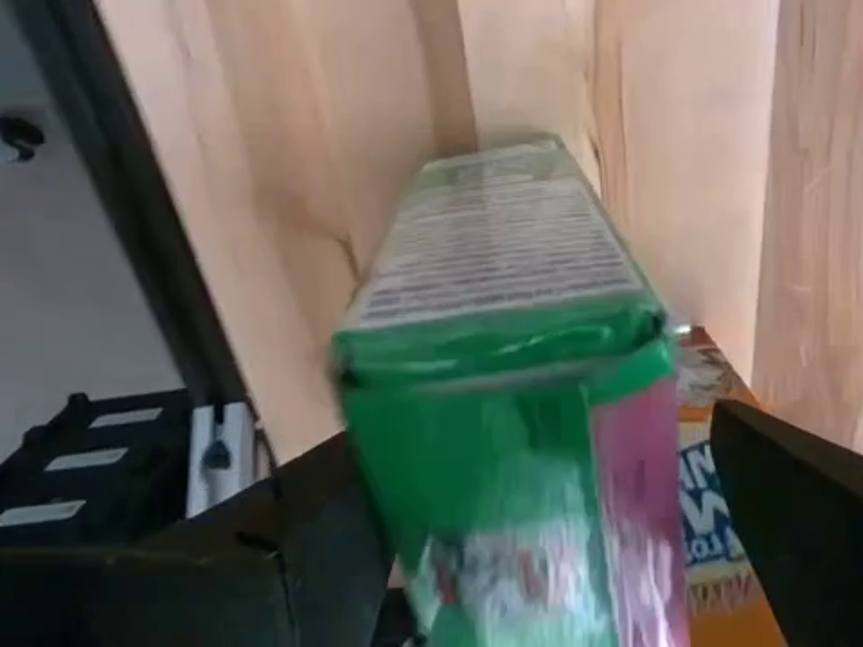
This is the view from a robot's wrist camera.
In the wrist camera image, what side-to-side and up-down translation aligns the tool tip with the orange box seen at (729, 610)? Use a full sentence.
The gripper is lined up with the orange box once it moves 3.1cm to the right and 3.6cm down.
